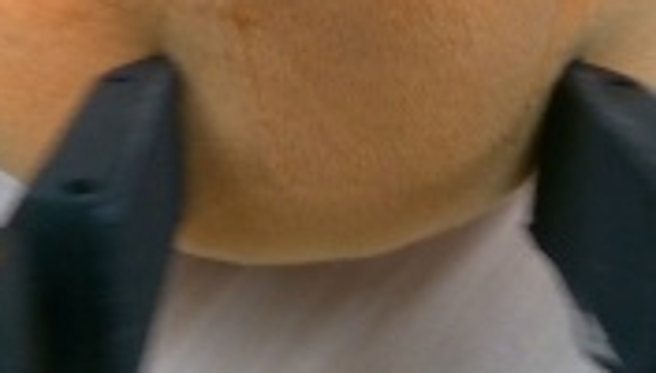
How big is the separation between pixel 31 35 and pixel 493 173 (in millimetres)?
58

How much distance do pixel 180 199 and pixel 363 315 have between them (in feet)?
0.21

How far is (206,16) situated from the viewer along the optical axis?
88 mm

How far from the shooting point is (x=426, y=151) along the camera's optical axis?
0.09 meters

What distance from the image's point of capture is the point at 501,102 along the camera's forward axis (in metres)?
0.09

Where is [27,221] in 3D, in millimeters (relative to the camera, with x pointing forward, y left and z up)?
(70, 26, -3)

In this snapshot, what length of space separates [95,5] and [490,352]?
0.09 meters

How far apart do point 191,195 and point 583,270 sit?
0.151 ft

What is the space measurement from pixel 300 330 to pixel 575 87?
0.252ft

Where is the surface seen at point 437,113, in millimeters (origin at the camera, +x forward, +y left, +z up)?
(91, -12, 8)

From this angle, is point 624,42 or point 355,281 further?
point 355,281

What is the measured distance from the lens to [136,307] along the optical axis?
0.08 meters

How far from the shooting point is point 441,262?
0.515ft

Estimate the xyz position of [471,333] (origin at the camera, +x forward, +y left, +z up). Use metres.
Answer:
(0.150, -0.025, -0.026)

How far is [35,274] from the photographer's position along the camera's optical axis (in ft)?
0.23

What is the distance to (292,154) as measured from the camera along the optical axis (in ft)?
0.31

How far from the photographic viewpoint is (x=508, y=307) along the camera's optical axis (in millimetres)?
153

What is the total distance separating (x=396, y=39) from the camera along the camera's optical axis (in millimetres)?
85

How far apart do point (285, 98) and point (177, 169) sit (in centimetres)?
1.5

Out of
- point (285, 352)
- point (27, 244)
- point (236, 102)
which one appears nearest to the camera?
point (27, 244)

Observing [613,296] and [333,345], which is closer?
[613,296]

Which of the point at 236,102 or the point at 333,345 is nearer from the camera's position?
the point at 236,102

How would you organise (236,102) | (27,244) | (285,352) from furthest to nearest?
(285,352) > (236,102) > (27,244)
